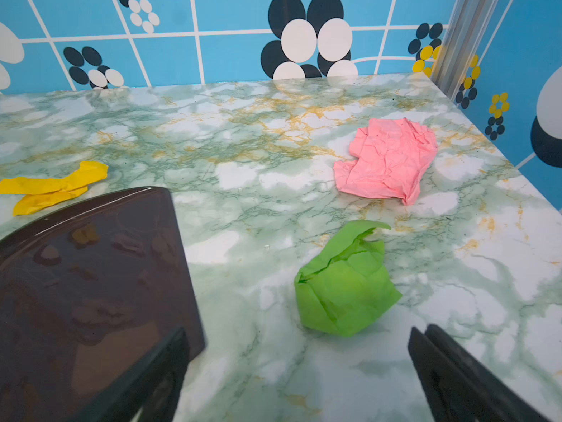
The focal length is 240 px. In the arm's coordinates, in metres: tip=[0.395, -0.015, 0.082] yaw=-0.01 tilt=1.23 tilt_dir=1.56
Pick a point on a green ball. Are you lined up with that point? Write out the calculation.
Green ball: pixel (345, 282)
Going straight down, the gripper lands at: (301, 375)
Error right in the image ≈ 0.031 m
Error up in the image ≈ 0.045 m
Image right, in the arm's axes = (cos(yaw), sin(yaw)) = (cos(-0.01), sin(-0.01)) = (1.000, -0.010)
Image up, in the arm's axes = (-sin(yaw), cos(yaw)) = (0.010, 1.000)
Move = error right × image right + error up × image up = 0.031 × (1.000, -0.010) + 0.045 × (0.010, 1.000) = (0.031, 0.045) m
Goal = tip + move = (0.395, -0.015) + (0.031, 0.045) = (0.426, 0.030) m
Distance to move = √(0.031² + 0.045²) = 0.055 m
Lined up (within 0.02 m)? 0.055 ≥ 0.02, so no
